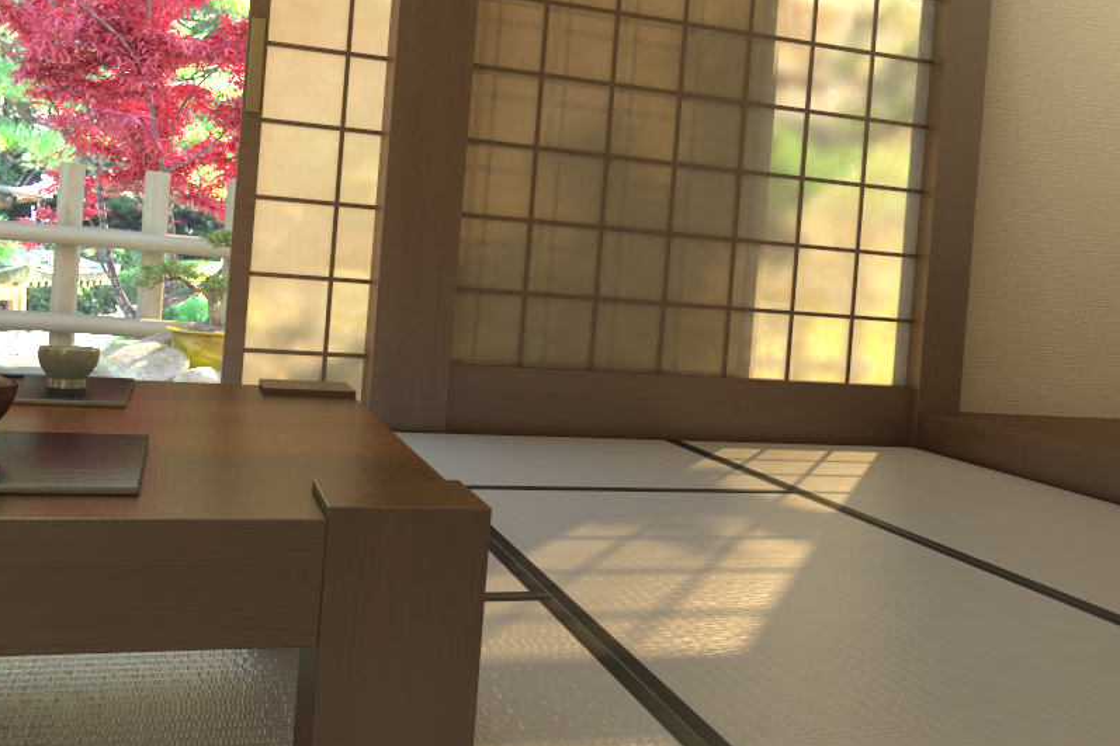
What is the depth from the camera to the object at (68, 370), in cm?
163.5
